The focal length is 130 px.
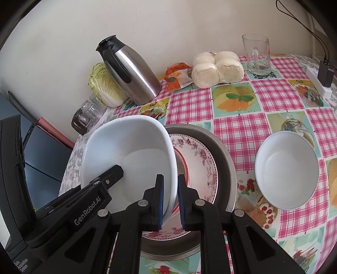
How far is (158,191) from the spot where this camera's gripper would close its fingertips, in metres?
0.038

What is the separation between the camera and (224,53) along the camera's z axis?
271 mm

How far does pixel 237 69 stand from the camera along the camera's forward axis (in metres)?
0.253

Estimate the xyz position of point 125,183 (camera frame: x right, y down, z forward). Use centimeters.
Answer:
(-5.6, 5.2, 16.1)

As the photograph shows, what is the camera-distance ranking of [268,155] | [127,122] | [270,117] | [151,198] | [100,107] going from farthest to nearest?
[100,107] → [270,117] → [268,155] → [127,122] → [151,198]

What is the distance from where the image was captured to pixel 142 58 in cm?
36.0

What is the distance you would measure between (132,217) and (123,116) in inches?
18.50

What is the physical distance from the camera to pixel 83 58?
0.449 m

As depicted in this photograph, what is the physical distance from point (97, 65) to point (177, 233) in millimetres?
566

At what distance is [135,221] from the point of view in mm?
61

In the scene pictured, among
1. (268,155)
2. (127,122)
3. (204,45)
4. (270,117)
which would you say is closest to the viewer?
(127,122)

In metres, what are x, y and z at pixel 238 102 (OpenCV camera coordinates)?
(0.167, -0.098, 0.259)

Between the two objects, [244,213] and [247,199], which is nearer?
[244,213]

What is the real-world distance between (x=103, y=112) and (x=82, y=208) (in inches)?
23.33

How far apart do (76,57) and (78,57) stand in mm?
14

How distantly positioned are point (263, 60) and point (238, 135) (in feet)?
0.794

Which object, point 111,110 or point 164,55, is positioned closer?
point 164,55

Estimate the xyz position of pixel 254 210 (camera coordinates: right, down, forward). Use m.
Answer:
(0.138, 0.104, 0.152)

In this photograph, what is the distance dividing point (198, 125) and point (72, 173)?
0.602m

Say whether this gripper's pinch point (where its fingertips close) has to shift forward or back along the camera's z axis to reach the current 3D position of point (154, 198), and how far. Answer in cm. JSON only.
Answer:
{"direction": "back", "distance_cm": 4.4}

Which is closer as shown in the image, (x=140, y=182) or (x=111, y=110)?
(x=140, y=182)

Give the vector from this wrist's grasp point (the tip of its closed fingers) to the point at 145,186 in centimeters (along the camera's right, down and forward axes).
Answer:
(-2.9, 1.5, 2.3)

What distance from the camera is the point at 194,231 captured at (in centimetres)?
13.4

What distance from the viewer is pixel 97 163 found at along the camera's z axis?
0.142 meters

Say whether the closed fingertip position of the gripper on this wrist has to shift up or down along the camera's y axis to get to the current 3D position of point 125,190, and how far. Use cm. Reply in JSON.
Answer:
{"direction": "down", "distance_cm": 2.4}

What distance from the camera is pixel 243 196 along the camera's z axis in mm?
172

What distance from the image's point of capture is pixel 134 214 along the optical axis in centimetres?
6.6
